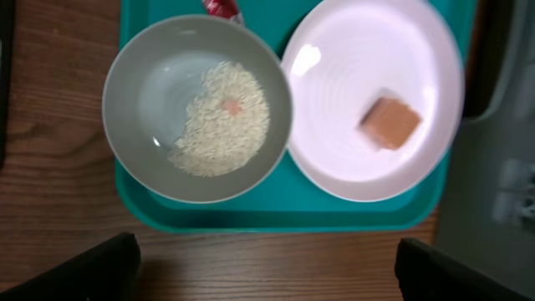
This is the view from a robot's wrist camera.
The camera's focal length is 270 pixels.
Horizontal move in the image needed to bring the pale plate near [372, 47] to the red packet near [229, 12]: left.
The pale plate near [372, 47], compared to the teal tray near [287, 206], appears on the right side in the image.
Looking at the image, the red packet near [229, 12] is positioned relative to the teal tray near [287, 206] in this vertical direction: up.
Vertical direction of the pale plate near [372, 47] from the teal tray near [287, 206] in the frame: up
